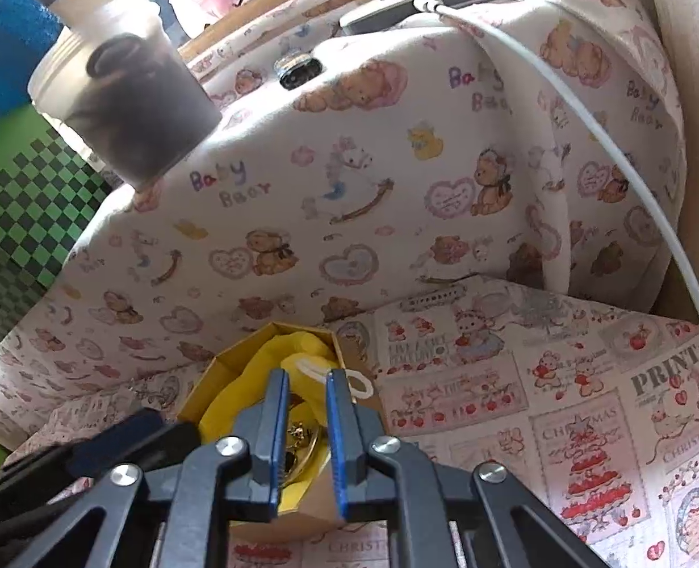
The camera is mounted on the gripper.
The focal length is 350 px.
Given point (257, 34) and point (333, 189), the farther one from the lens is point (257, 34).
Given point (514, 417) and point (308, 261), the farther one from the lens is point (308, 261).
Point (145, 112) appears at a camera distance of 14.9 centimetres.
The distance between the lens and point (332, 83) is 13.2 centimetres.
